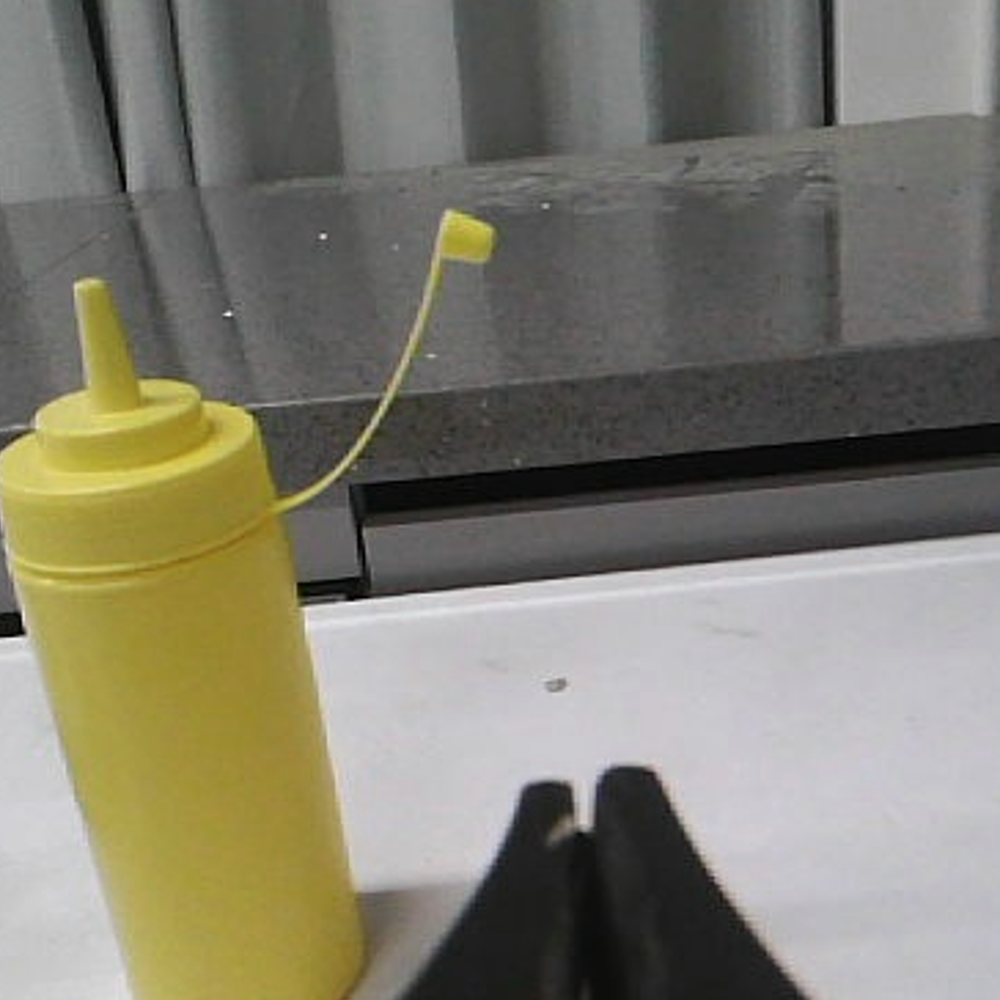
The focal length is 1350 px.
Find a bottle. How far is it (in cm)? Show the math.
Pixel: (152, 572)
Edge pixels: (49, 697), (304, 629)
Span in the image = √((304 - 49)² + (697 - 629)²) = 264 px
Real span ≈ 5.7 cm
Depth = focal length · real span / span in the image = 1350 · 5.7 / 264 = 29.1 cm
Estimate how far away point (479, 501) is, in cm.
60.7
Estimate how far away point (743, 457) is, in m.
0.61
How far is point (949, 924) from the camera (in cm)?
38.3
